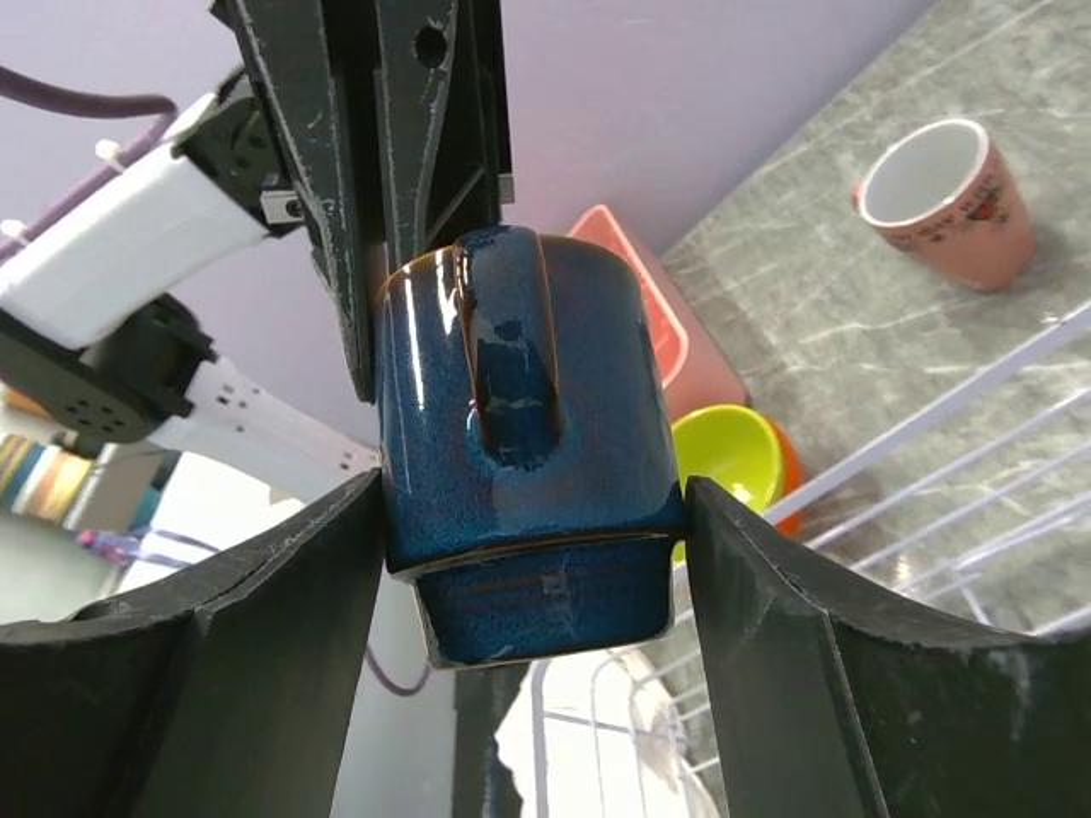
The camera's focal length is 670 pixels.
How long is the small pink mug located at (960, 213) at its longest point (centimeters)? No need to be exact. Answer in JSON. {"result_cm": 10}
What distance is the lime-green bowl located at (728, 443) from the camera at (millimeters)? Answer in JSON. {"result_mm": 441}
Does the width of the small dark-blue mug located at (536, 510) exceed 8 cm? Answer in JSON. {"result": false}
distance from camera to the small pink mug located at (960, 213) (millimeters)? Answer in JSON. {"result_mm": 342}
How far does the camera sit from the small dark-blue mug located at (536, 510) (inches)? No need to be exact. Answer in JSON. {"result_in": 5}
